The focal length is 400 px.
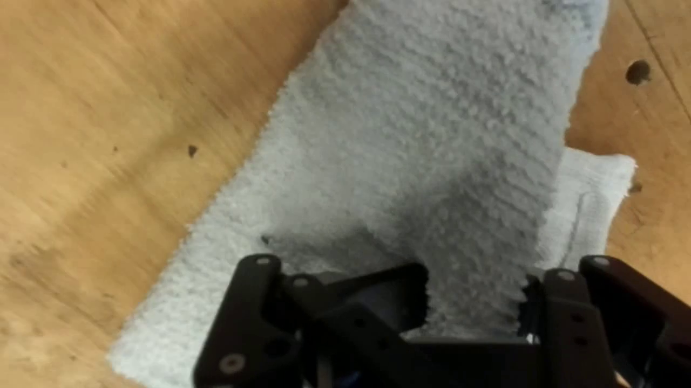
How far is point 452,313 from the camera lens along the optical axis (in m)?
0.129

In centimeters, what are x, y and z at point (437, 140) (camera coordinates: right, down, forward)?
(3.0, -1.9, 13.3)

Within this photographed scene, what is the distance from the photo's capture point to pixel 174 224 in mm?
162

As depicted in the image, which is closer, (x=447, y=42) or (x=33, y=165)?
(x=447, y=42)

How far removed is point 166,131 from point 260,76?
42 mm

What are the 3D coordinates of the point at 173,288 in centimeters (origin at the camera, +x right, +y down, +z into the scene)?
(-6.8, 3.6, 15.4)

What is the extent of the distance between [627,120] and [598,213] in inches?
1.69

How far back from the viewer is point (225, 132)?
0.154 m

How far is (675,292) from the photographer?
19.3cm

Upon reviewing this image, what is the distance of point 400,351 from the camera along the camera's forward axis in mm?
82

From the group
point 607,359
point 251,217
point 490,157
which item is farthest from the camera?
point 251,217

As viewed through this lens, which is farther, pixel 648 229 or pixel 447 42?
pixel 648 229

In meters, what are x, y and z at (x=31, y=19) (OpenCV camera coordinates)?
(-0.109, -0.061, 0.137)

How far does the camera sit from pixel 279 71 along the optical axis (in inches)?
5.87

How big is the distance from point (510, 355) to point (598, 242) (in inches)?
3.72

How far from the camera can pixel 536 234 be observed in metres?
0.123

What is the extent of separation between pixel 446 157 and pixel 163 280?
4.59 inches

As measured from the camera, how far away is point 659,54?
0.520ft

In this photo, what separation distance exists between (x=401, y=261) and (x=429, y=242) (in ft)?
0.049

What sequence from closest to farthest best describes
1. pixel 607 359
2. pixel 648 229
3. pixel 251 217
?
pixel 607 359 → pixel 251 217 → pixel 648 229

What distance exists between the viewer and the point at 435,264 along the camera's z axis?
0.133 m

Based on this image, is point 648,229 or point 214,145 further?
point 648,229

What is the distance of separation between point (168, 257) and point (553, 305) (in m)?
0.143
